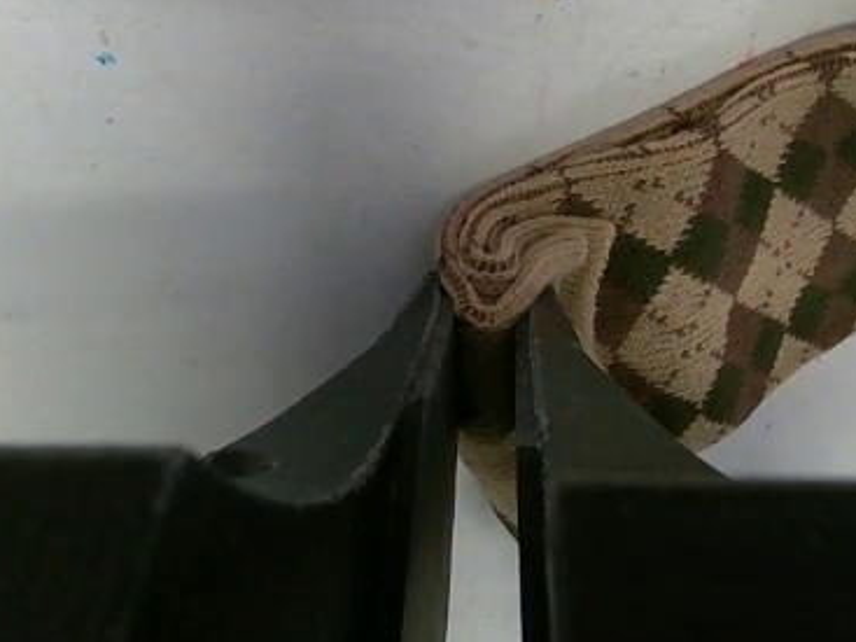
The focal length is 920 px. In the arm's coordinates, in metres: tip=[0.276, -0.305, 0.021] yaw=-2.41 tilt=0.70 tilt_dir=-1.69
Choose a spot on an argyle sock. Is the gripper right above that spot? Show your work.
Argyle sock: pixel (815, 206)
Where the gripper would land: (494, 296)
Error right in the image ≈ 0.072 m
Error up in the image ≈ -0.002 m
Image right, in the arm's axes = (cos(yaw), sin(yaw)) = (cos(-2.41), sin(-2.41)) = (-0.744, -0.668)
Image up, in the arm's axes = (-sin(yaw), cos(yaw)) = (0.668, -0.744)
Move = error right * image right + error up * image up = 0.072 * (-0.744, -0.668) + (-0.002) * (0.668, -0.744) = (-0.055, -0.047) m
Goal = tip + move = (0.276, -0.305) + (-0.055, -0.047) = (0.221, -0.352) m
Length of the move = sqrt((-0.055)^2 + (-0.047)^2) = 0.072 m
Lined up (within 0.02 m)? 0.072 >= 0.02, so no
